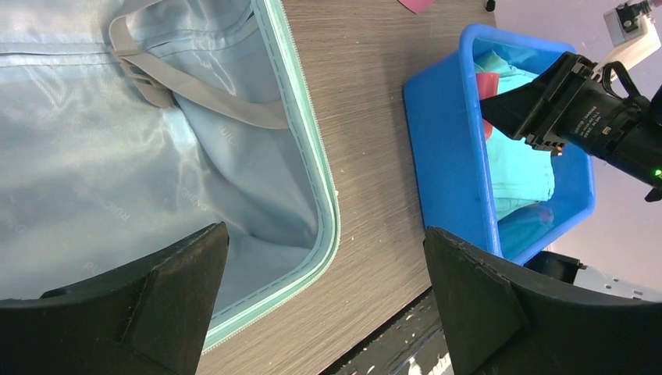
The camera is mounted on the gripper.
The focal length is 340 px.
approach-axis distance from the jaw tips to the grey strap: 15.8 centimetres.
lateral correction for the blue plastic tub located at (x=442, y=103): 14.8 centimetres to the right.
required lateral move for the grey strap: Left.
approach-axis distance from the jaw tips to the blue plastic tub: 28.2 centimetres.
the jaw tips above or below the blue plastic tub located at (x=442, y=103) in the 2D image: Below.
